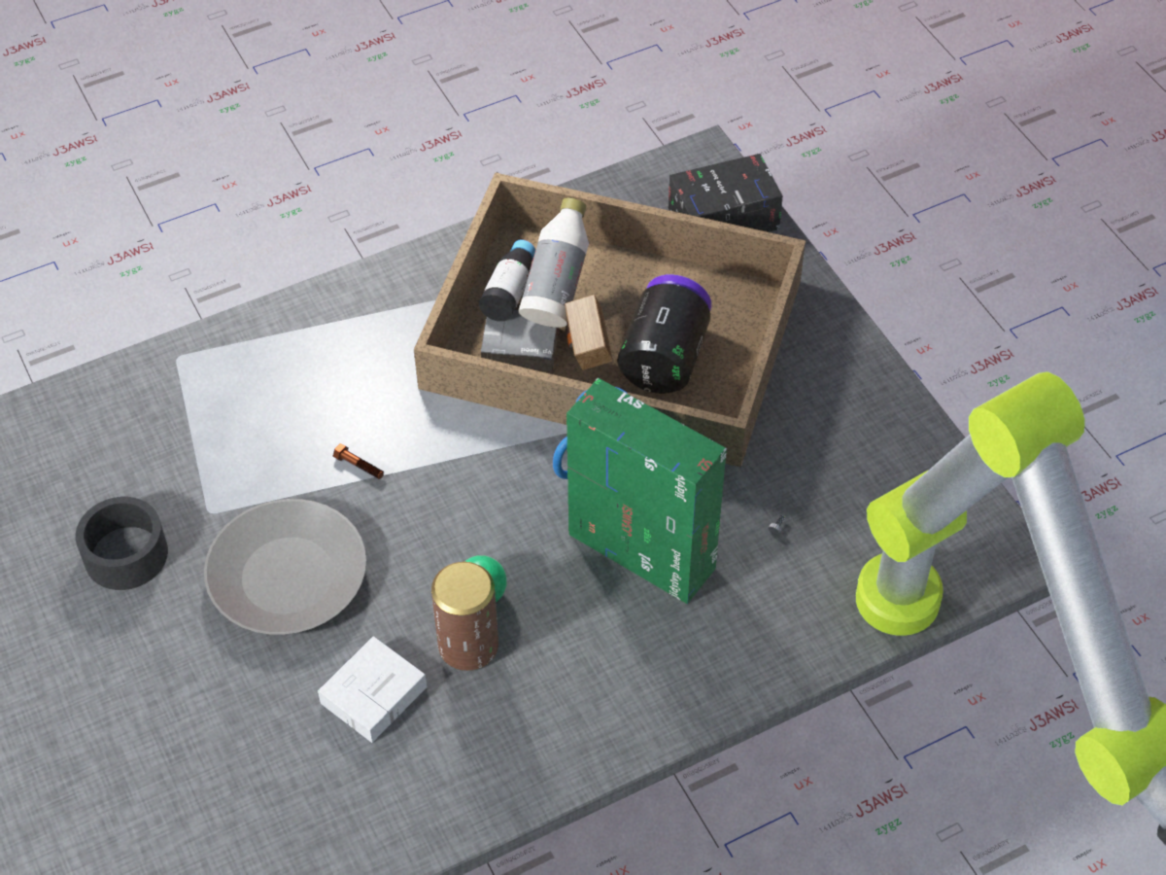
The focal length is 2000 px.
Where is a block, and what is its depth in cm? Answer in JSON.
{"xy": [588, 332], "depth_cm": 233.7}
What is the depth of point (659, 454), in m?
2.054
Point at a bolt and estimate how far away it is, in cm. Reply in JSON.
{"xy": [357, 461], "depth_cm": 231.5}
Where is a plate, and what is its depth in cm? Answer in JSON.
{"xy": [285, 566], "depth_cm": 224.1}
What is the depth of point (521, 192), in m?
2.505
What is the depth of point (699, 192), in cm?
250.3
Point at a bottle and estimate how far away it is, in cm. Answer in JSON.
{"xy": [507, 282], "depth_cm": 240.4}
